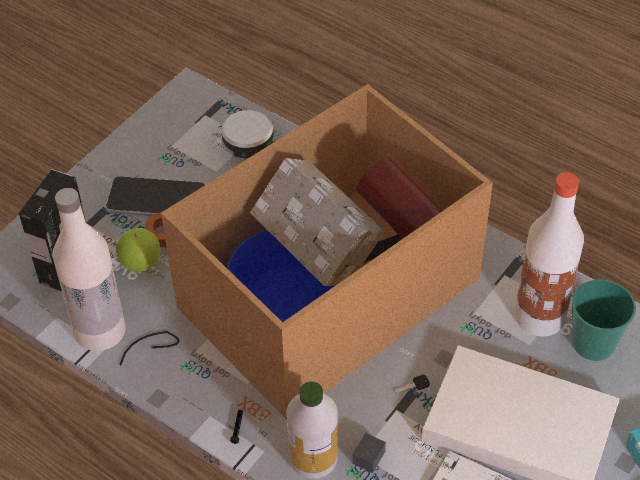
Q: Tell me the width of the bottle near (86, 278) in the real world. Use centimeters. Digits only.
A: 7
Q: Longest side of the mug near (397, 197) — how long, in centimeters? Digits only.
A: 11
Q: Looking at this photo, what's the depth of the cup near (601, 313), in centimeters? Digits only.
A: 190
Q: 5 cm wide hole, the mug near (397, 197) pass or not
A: no
